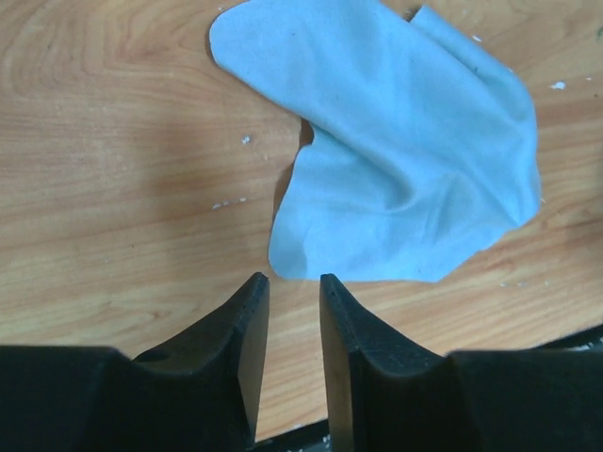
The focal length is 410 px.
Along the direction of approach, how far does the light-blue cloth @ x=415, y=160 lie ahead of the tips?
3.8 cm
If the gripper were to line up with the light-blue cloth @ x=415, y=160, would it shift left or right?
Right
